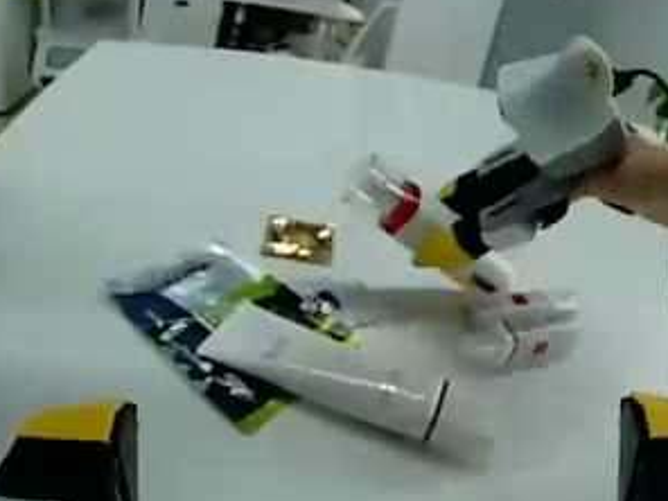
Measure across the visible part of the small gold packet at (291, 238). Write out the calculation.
Physical size ≈ 6.4 cm
Endpoints: (265, 234), (331, 246)
Size in the image = √((331 - 265)² + (246 - 234)²) = 67 px
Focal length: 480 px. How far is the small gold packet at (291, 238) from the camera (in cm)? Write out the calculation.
Distance = focal length · physical size / size in the image = 480 · 6.4 / 67 = 45.9 cm
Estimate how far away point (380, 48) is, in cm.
300.6
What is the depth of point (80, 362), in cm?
25.1
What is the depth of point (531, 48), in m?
3.55
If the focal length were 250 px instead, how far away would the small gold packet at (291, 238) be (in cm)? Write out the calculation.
Distance = focal length · physical size / size in the image = 250 · 6.4 / 67 = 23.9 cm
